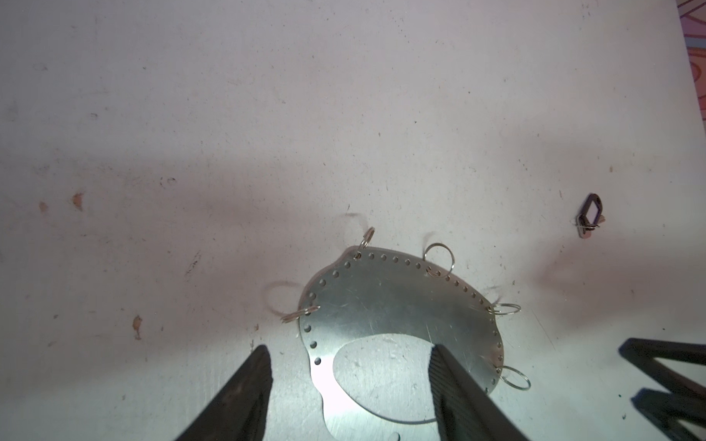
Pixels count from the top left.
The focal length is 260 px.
**Question:** I need the actual distance from pixel (120, 386) to pixel (174, 184), not the on-screen one. (Unit: mm) Number only.
**Answer:** 95

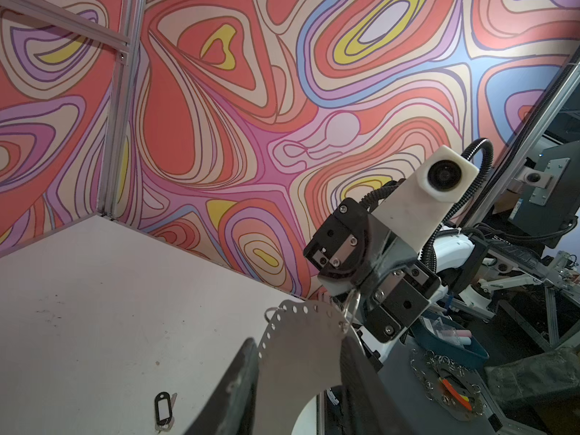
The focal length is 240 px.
**Question:** I need the actual distance from pixel (424, 96) to pixel (540, 368), not the on-screen one. (Unit: mm) Number only.
**Answer:** 2408

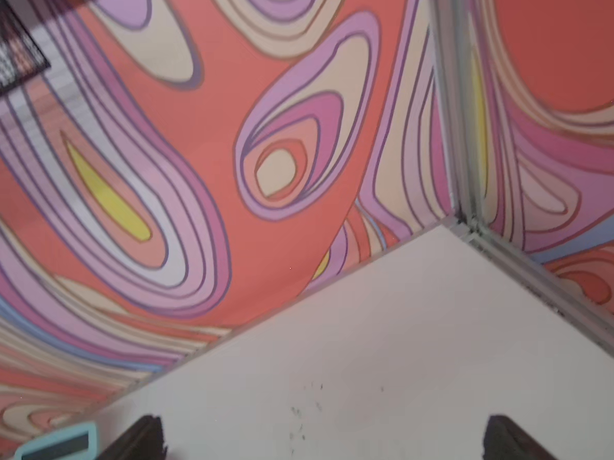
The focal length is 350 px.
**Question:** I need the actual distance from pixel (467, 136) to pixel (32, 40), not the on-screen one. (Unit: mm) Number only.
**Answer:** 500

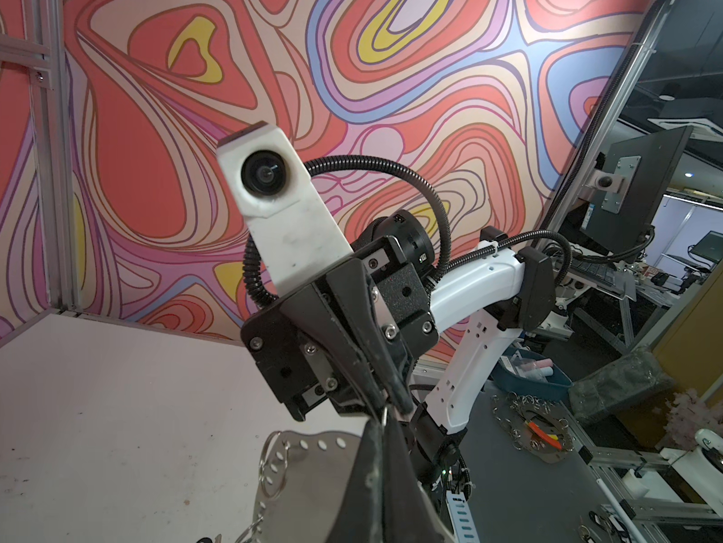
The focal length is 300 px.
**Question:** I need the actual distance from pixel (633, 183) to pixel (205, 437), not the on-screen one. (Unit: mm) Number only.
**Answer:** 932

